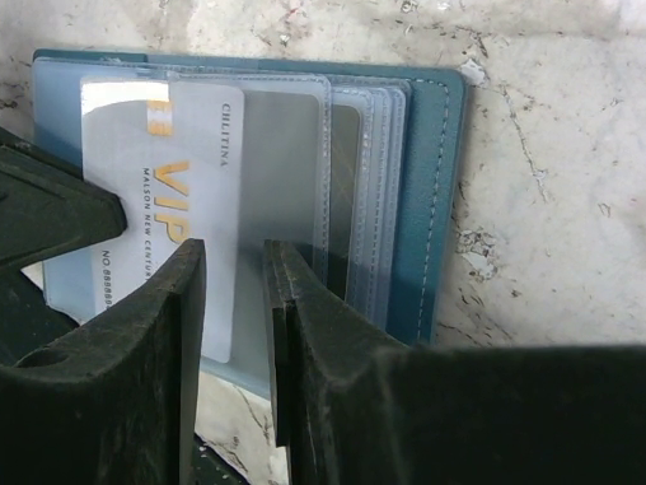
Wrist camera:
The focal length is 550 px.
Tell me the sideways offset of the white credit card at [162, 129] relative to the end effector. Approximately 2.3 centimetres to the left.
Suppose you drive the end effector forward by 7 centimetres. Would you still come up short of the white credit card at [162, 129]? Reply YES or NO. NO.
